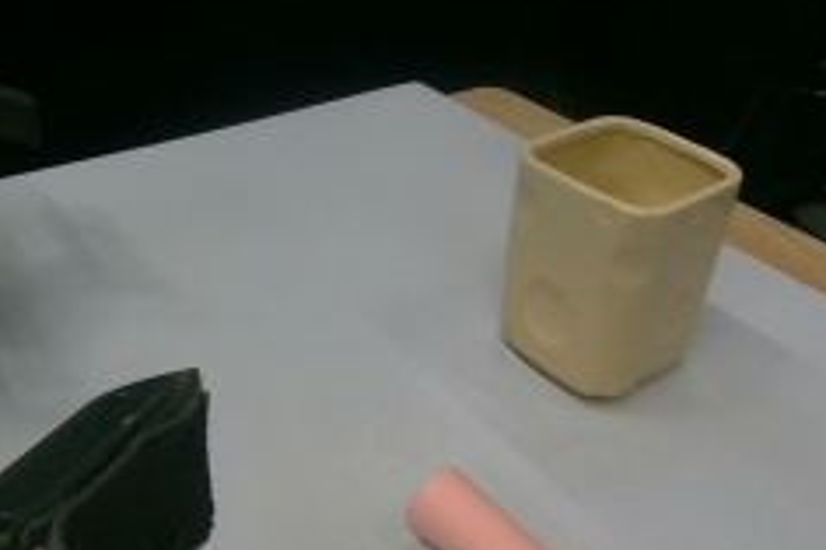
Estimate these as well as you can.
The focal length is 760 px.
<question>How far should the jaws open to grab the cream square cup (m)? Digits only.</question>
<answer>0.094</answer>
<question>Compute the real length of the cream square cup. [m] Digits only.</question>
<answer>0.134</answer>
